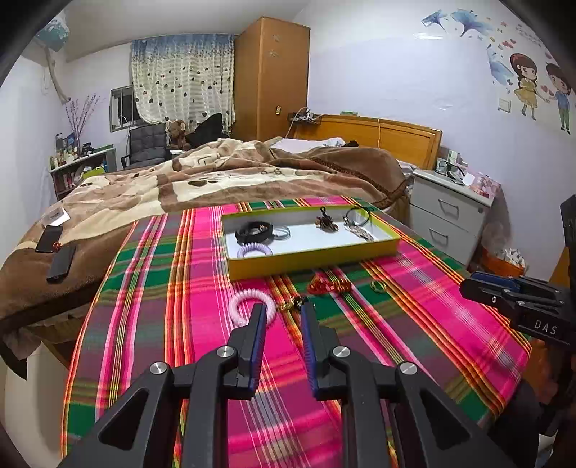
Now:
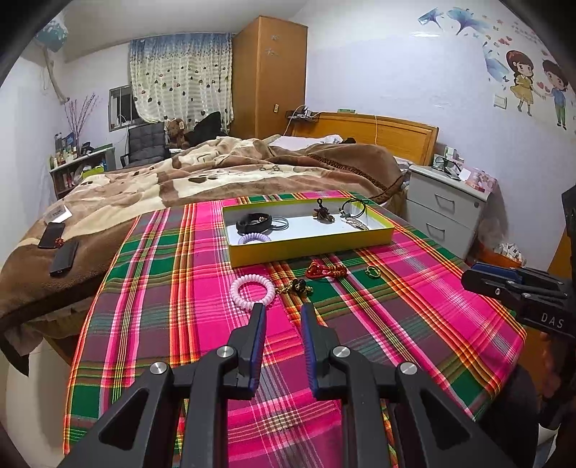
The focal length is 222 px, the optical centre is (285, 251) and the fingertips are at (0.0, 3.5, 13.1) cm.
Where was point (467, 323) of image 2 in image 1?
[474, 340]
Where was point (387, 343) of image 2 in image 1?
[392, 364]
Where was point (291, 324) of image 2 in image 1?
[292, 344]
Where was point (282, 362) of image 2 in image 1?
[283, 387]
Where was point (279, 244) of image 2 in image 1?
[280, 257]
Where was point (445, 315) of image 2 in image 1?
[451, 332]
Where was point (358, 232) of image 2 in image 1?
[364, 243]
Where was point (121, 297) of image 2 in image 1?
[115, 310]
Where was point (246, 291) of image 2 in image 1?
[245, 308]
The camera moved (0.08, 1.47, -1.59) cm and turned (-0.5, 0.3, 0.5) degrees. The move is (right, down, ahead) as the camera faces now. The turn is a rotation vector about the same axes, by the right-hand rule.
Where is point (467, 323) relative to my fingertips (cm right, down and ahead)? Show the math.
In image 1: (474, 340)
Lens distortion: too large to triangulate
Depth by eye ≈ 20.4 cm
Right of the camera ≈ 23.7 cm
Down from the camera ≈ 9.3 cm
From the fingertips = (right, down, depth) − fingertips = (23.7, 9.3, 20.4) − (0.0, 3.5, 13.1) = (23.7, 5.8, 7.3) cm
Would the fingertips close on that exact spot? no
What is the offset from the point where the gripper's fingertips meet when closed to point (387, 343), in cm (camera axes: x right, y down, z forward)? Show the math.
In image 1: (392, 364)
Lens distortion: too large to triangulate
Depth by eye ≈ 19.4 cm
Right of the camera ≈ 10.4 cm
Down from the camera ≈ 9.3 cm
From the fingertips = (right, down, depth) − fingertips = (10.4, 9.3, 19.4) − (0.0, 3.5, 13.1) = (10.4, 5.8, 6.3) cm
Would the fingertips close on that exact spot? no
